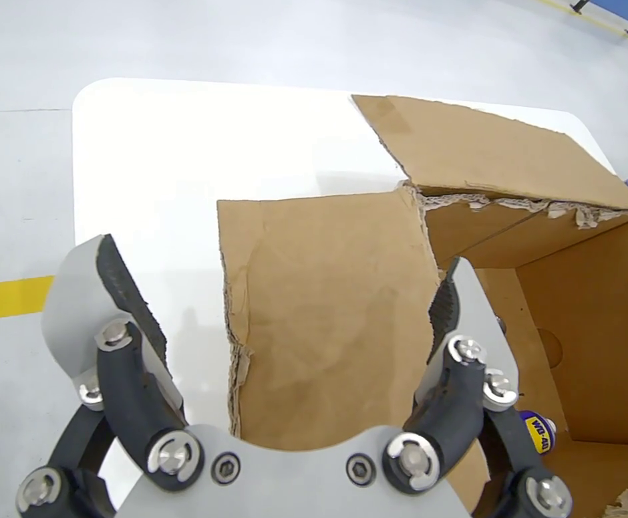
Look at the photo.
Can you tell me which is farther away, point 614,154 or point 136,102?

Point 614,154, it's more distant.

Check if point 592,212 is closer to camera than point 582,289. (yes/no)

yes

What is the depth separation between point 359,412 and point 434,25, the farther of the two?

Roughly 73.5 inches farther from the camera.

